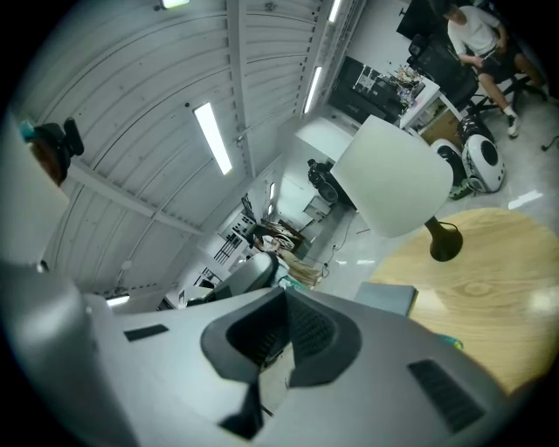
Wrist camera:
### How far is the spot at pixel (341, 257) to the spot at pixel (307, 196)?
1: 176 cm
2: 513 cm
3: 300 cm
3

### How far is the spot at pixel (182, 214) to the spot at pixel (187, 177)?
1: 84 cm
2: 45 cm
1

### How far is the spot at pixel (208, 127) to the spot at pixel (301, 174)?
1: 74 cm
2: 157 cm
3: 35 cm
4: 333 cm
4

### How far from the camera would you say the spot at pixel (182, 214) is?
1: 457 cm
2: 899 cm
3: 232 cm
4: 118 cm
3

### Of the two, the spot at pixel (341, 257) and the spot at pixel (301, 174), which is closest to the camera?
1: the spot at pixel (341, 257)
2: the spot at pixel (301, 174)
1

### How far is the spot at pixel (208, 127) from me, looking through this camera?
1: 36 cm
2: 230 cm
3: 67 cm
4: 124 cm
4

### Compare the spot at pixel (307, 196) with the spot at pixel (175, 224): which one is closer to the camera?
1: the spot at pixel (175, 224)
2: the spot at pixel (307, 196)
1

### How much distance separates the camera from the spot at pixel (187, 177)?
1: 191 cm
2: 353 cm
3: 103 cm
1

